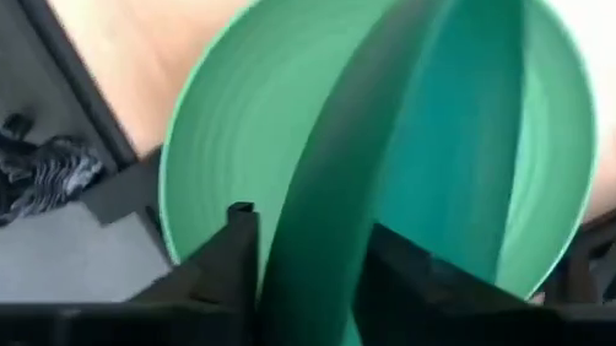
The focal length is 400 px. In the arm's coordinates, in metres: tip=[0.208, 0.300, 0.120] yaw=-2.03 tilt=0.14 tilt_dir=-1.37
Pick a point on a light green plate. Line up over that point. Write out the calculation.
Light green plate: pixel (232, 113)
Where the gripper would land: (306, 219)
Gap right in the picture ≈ -0.017 m
Gap up in the picture ≈ 0.008 m
Picture right, in the arm's axes = (cos(yaw), sin(yaw)) = (cos(-2.03), sin(-2.03)) = (-0.443, -0.896)
Picture up, in the arm's axes = (-sin(yaw), cos(yaw)) = (0.896, -0.443)
Move = gap right · picture right + gap up · picture up = -0.017 · (-0.443, -0.896) + 0.008 · (0.896, -0.443) = (0.015, 0.012) m
New position = tip + move = (0.208, 0.300) + (0.015, 0.012) = (0.223, 0.312) m
Length of the move = √(0.015² + 0.012²) = 0.019 m
Lined up before moving (within 0.02 m)? 0.019 < 0.02, so yes
